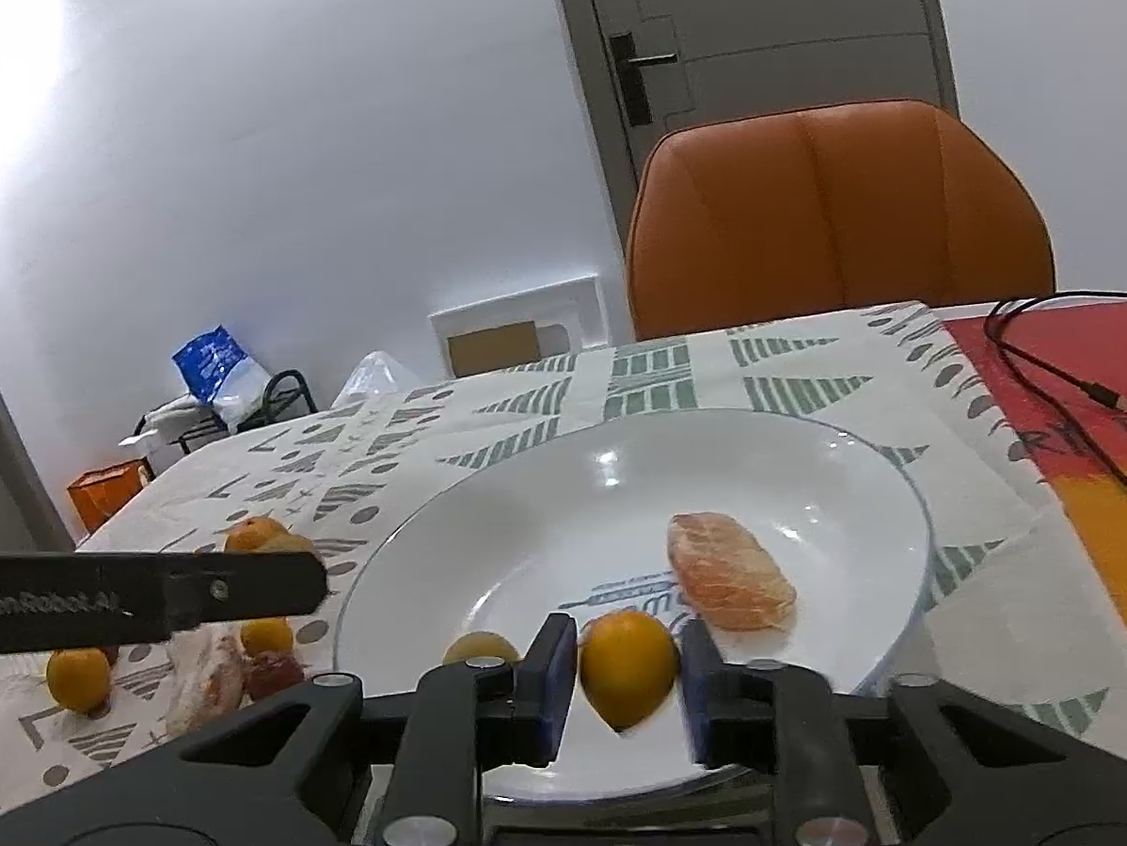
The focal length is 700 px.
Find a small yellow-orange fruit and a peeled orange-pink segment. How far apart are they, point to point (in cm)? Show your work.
Small yellow-orange fruit: pixel (626, 666), depth ≈ 12.3 cm
Peeled orange-pink segment: pixel (728, 574), depth ≈ 23.4 cm
Difference in the image plane ≈ 3.4 cm
Depth difference = 23.4 − 12.3 = 11.1 cm
Distance = √(difference in the image plane² + depth difference²) = √(3.4² + 11.1²) = 11.6 cm
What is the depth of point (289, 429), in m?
0.58
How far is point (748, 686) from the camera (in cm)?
9.9
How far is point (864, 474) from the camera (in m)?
0.25
